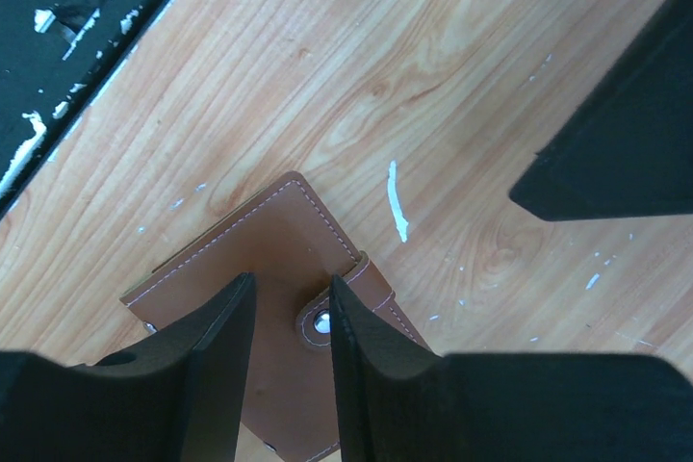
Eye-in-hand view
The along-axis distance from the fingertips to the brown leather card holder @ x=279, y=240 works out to 0.5 in.
